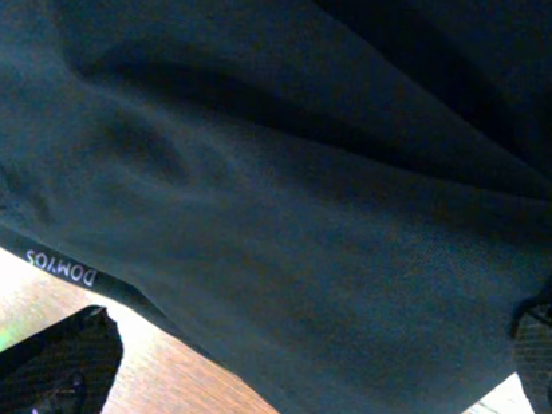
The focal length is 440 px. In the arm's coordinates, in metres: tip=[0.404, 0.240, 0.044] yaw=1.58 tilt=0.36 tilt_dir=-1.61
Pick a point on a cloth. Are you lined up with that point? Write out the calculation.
Cloth: at (294, 131)
Where the gripper would land: (348, 265)
Error right in the picture: about -0.017 m
Error up in the picture: about 0.035 m
Picture right, in the arm's axes = (cos(yaw), sin(yaw)) = (cos(1.58), sin(1.58)) = (-0.009, 1.000)
Picture up, in the arm's axes = (-sin(yaw), cos(yaw)) = (-1.000, -0.009)
Move = error right * picture right + error up * picture up = -0.017 * (-0.009, 1.000) + 0.035 * (-1.000, -0.009) = (-0.035, -0.017) m
Goal = tip + move = (0.404, 0.240) + (-0.035, -0.017) = (0.369, 0.223) m
Distance to move = sqrt((-0.035)^2 + (-0.017)^2) = 0.039 m
Lined up (within 0.02 m)? 0.039 >= 0.02, so no
